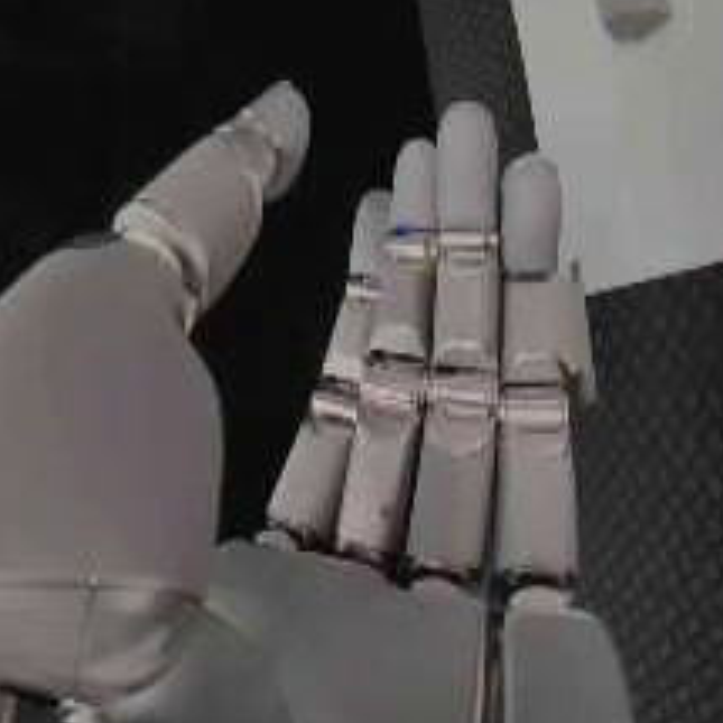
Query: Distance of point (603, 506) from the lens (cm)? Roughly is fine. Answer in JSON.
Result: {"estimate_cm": 21}
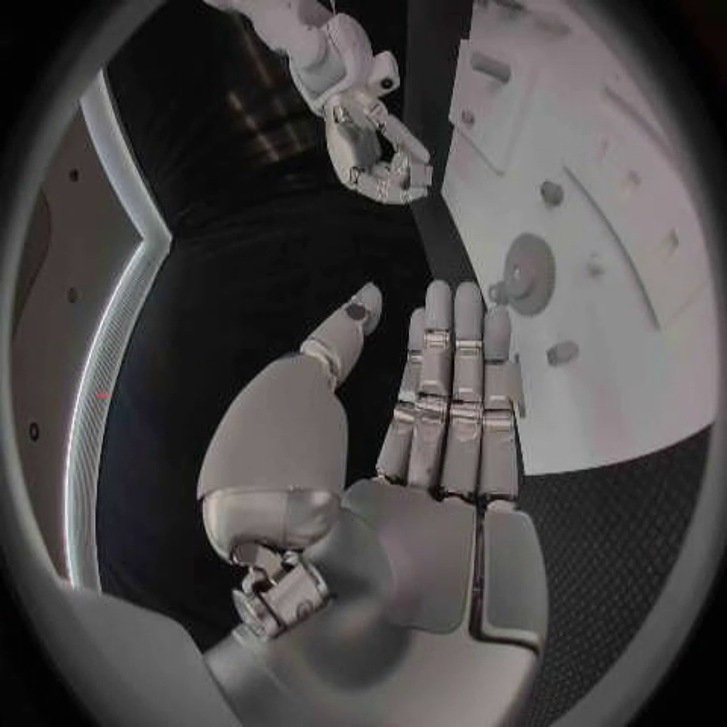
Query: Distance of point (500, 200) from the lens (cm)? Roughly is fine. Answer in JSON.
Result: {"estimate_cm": 17}
